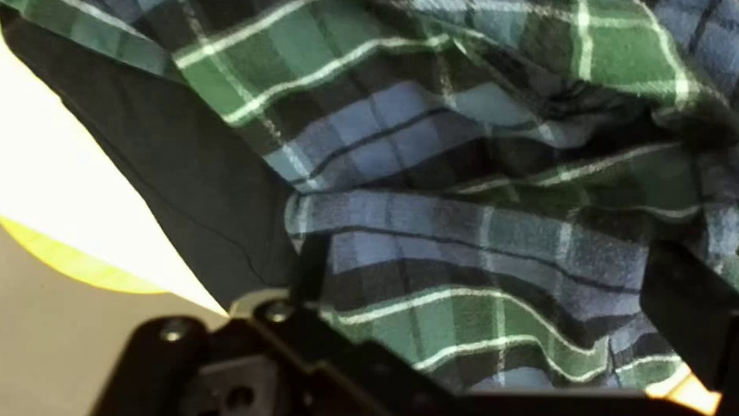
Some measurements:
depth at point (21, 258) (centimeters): 148.4
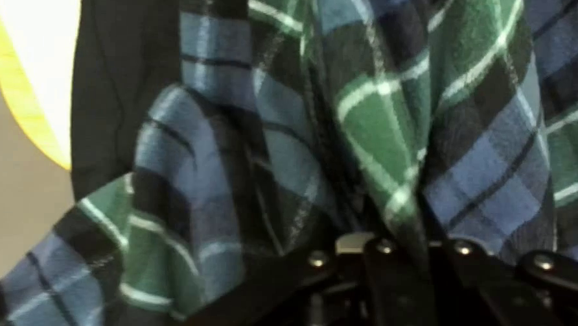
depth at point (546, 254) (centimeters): 11.7
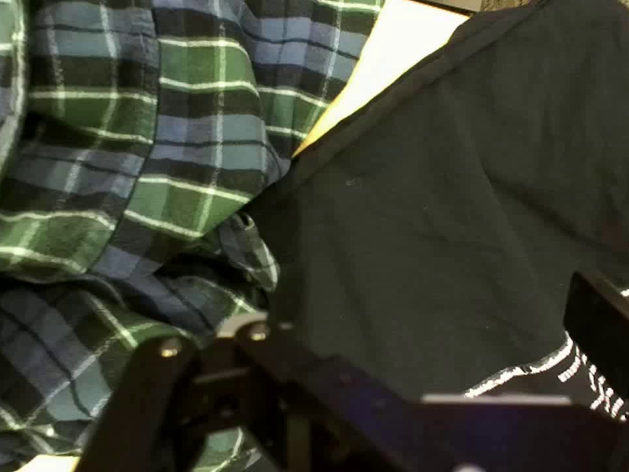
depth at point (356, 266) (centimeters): 32.4
